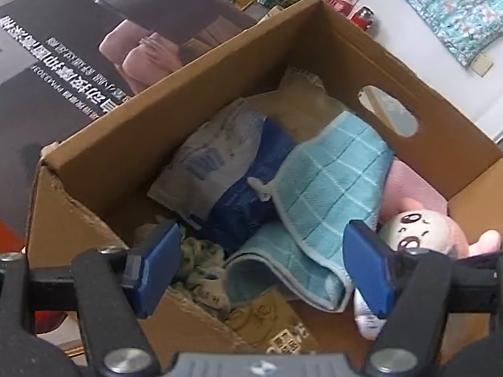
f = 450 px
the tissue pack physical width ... 0.08 m
